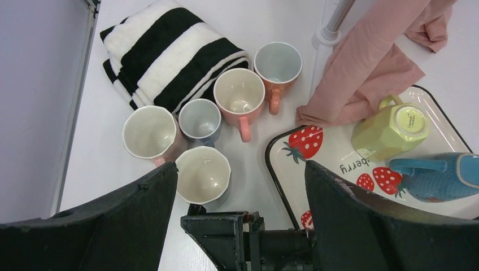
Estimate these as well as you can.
Prompt: Given the yellow-green mug at (391,132) and the handle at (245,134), which one is closer to the end-effector's fingertips?
Response: the handle

Prompt: Would the gripper's fingertips need to travel more than 70 cm in a straight line to reach the blue mug at (441,176)?
Response: no

Prompt: Answer right or left: which side of the gripper is the tray at (330,151) on in the image?
Response: right

Prompt: Will moving the gripper forward by 11 cm undershoot the tray at (330,151) at the fingertips?
Response: yes

